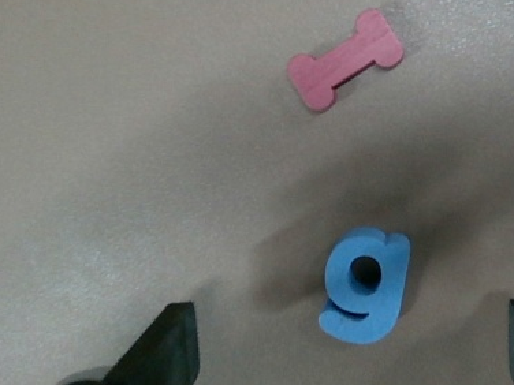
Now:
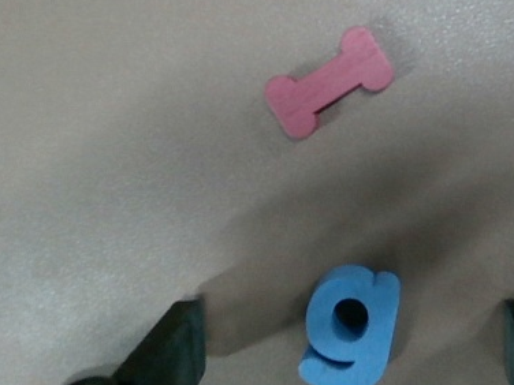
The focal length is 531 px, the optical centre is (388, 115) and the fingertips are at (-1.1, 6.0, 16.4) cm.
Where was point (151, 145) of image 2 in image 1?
[183, 120]
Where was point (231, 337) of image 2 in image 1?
[257, 293]
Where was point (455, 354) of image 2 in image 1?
[461, 323]
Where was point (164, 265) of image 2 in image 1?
[197, 227]
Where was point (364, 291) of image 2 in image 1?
[377, 249]
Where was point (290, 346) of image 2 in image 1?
[311, 300]
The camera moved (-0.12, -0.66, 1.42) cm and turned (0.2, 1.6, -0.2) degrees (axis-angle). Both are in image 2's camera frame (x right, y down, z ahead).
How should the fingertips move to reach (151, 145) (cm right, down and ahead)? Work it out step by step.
In image 1: (183, 120)
Lens distortion: small
Corrected for the turn = (183, 120) rotated by (-0.2, -1.6, 0.2) degrees = (166, 121)
Shift in y = 121 - 145 = -24 px
Pixels from centre = 121 - 115 = 6 px
Depth = (focal length * move down - pixels from centre * move ahead) / shift = (531 * (-0.66) - 6 * 1.42) / (-24) = (-350.46 - 8.52) / (-24) = -358.98 / (-24) = 15.0 cm
Right of the camera = (x - centre x) * depth / focal length = (151 - 388) * 15.0 / 531 = -6.7 cm
Down from the camera = (y - centre y) * depth / focal length = (145 - 115) * 15.0 / 531 = 0.8 cm
From the fingertips = (right, down, depth) - fingertips = (-6.7, 0.8, 15.0) - (-1.1, 6.0, 16.4) = (-5.6, -5.2, -1.4) cm
Is that point where the fingertips would close? no
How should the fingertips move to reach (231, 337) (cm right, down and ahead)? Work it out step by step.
In image 1: (257, 293)
Lens distortion: small
Corrected for the turn = (257, 293) rotated by (-0.2, -1.6, 0.2) degrees = (240, 296)
Shift in y = 296 - 337 = -41 px
Pixels from centre = 296 - 115 = 181 px
Depth = (focal length * move down - pixels from centre * move ahead) / shift = (531 * (-0.66) - 181 * 1.42) / (-41) = (-350.46 - 257.02) / (-41) = -607.48 / (-41) = 14.8 cm
Right of the camera = (x - centre x) * depth / focal length = (231 - 388) * 14.8 / 531 = -4.4 cm
Down from the camera = (y - centre y) * depth / focal length = (337 - 115) * 14.8 / 531 = 6.2 cm
From the fingertips = (right, down, depth) - fingertips = (-4.4, 6.2, 14.8) - (-1.1, 6.0, 16.4) = (-3.3, 0.2, -1.6) cm
Is that point where the fingertips would close? maybe
